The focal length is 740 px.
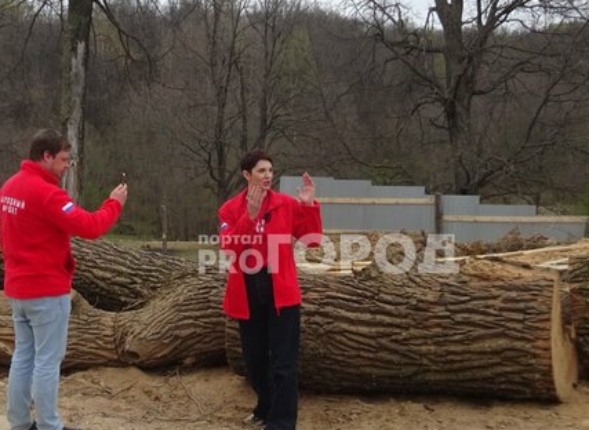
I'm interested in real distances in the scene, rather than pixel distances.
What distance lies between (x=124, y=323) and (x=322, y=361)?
6.70 feet

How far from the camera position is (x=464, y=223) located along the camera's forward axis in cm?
1668

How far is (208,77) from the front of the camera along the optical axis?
2659 centimetres

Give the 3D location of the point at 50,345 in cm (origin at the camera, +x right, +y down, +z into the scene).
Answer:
(-139, 74, 433)

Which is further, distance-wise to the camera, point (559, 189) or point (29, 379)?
point (559, 189)

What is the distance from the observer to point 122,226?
2969 cm

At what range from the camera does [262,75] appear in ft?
89.1

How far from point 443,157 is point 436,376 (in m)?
20.2

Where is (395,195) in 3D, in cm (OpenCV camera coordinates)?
(232, -46, 1706)

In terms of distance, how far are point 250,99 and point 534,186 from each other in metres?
10.8

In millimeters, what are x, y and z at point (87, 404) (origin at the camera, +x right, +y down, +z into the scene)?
(-1491, 1371, 5450)

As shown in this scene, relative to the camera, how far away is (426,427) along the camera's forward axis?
4722 millimetres

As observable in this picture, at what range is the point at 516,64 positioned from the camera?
21050 mm

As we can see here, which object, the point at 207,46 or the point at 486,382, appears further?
the point at 207,46

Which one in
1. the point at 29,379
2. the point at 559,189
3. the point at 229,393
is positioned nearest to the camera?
the point at 29,379

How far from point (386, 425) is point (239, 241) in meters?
1.55

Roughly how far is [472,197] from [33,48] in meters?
13.5

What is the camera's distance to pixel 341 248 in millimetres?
10519

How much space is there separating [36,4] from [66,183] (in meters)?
4.12

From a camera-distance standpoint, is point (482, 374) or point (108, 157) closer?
point (482, 374)

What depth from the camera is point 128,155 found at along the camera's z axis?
30.3 m

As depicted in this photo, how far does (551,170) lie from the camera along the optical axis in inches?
857

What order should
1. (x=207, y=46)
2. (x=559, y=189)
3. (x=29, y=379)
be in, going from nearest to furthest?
(x=29, y=379) < (x=559, y=189) < (x=207, y=46)
